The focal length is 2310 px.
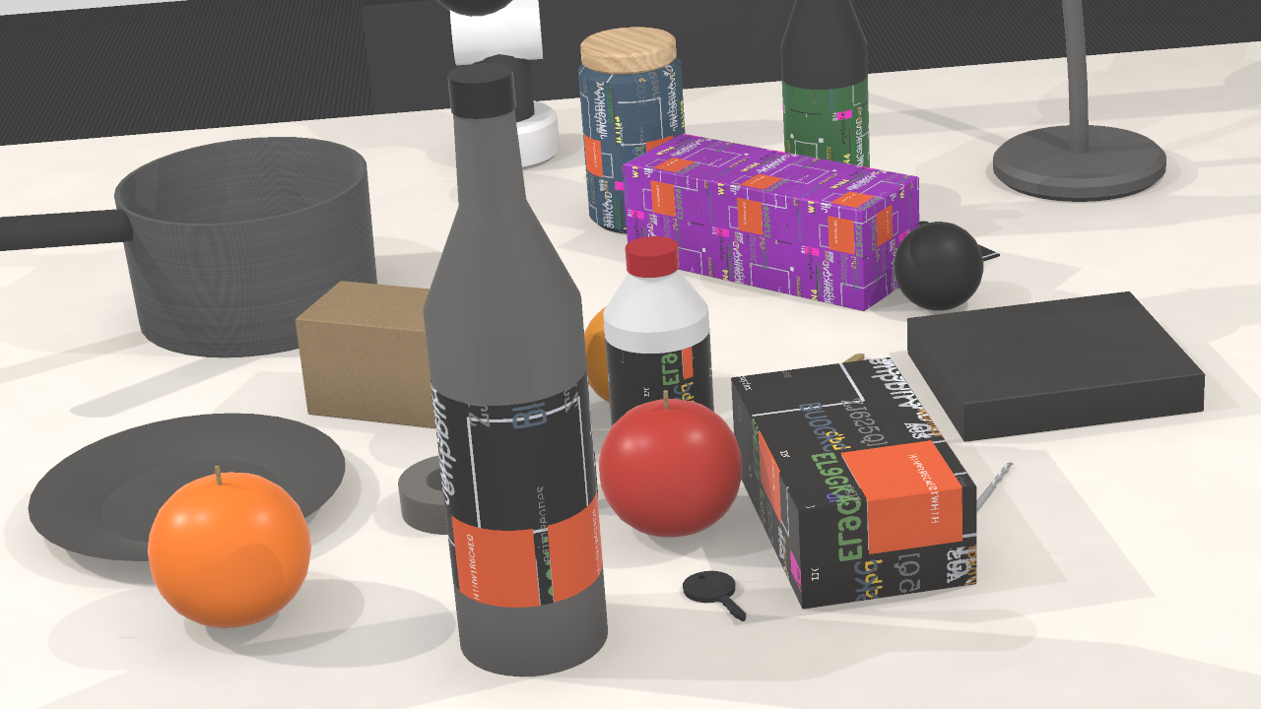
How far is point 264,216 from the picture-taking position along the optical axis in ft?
5.446

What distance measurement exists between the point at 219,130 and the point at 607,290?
1.701 feet

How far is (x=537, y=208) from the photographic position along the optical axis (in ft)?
5.721

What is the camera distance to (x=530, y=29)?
178.1cm

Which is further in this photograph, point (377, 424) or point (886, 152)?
point (886, 152)

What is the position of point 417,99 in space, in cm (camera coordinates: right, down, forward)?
(-29.9, -35.7, 324.2)

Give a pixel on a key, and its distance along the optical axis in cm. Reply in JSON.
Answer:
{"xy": [713, 590], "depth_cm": 120.8}

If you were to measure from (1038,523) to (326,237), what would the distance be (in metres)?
0.524

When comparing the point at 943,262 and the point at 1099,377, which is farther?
the point at 943,262

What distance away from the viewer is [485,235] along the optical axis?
1.071m

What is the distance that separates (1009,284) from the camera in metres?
1.556

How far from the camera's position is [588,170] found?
5.515ft

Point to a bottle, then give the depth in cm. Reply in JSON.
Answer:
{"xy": [656, 332], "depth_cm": 129.7}

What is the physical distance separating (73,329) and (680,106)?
45.4 centimetres

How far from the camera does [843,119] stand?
1.603 metres

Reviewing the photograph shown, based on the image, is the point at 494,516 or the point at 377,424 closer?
the point at 494,516

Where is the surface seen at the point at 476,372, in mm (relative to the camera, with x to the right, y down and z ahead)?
(-72, 9, 1082)

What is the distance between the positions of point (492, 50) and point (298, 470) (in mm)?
540

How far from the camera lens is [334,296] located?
4.725 ft
